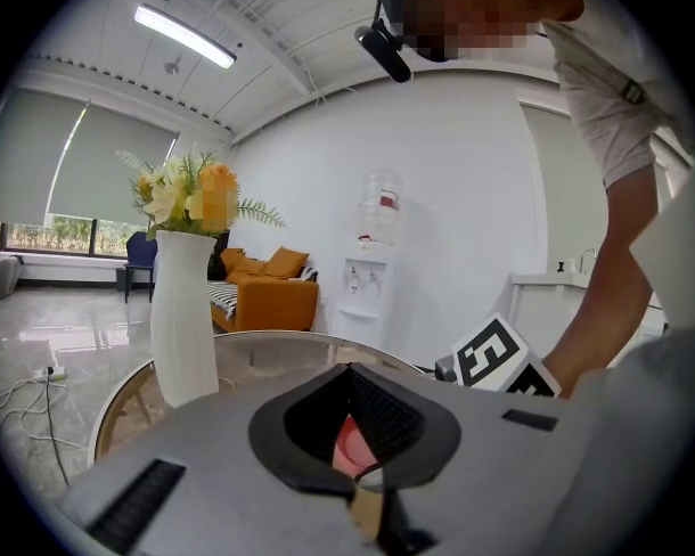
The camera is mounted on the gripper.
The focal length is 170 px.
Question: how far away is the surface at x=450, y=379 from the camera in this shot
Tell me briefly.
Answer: About 13 cm from the camera.

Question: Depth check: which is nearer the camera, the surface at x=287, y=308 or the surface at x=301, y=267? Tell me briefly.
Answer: The surface at x=287, y=308 is closest.

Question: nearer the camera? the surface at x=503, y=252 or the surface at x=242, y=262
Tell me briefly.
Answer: The surface at x=503, y=252 is closer to the camera.

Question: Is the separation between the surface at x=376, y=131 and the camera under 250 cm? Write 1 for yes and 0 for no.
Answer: 1

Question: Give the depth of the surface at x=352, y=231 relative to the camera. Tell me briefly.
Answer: Looks like 134 cm.

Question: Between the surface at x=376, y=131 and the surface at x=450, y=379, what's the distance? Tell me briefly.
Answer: It comes to 185 cm.

